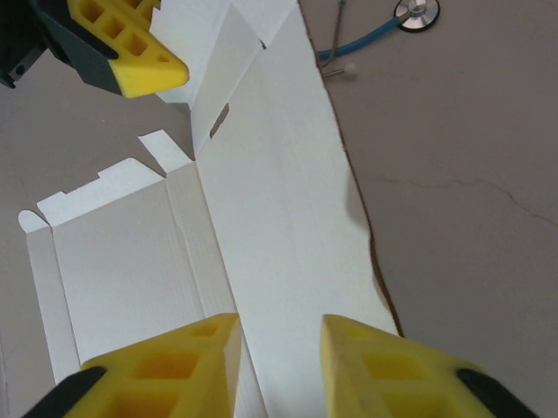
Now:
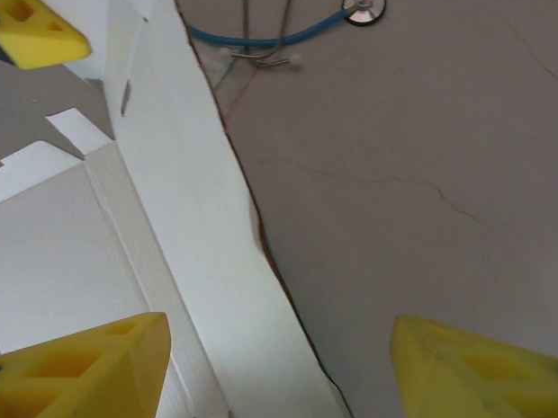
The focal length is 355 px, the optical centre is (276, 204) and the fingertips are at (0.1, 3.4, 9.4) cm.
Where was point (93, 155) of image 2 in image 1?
[173, 174]
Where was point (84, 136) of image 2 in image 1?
[168, 155]
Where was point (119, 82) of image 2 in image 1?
[213, 106]
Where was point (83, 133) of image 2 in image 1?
[167, 153]
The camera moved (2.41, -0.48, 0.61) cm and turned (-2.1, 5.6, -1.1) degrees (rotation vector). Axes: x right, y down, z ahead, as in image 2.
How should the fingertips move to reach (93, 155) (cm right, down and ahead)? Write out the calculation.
Match in image 1: (173, 174)
Lens distortion: small
With the camera's turn undone = (173, 174) rotated by (2.1, -5.6, 1.1) degrees = (134, 157)
Disparity in x = 134 - 93 = 41 px
Pixels from centre = 134 - 276 = -142 px
Depth = (focal length * move right - pixels from centre * move ahead) / disparity = (355 * 2.41 - (-142) * 0.61) / 41 = (855.55 - (-86.62)) / 41 = 942.17 / 41 = 23.0 cm
Right of the camera = (x - centre x) * depth / focal length = (93 - 276) * 23.0 / 355 = -11.9 cm
Down from the camera = (y - centre y) * depth / focal length = (155 - 204) * 23.0 / 355 = -3.2 cm
From the fingertips = (right, down, depth) - fingertips = (-11.9, -3.2, 23.0) - (0.1, 3.4, 9.4) = (-12.0, -6.6, 13.6) cm
Is that point where the fingertips would close? no
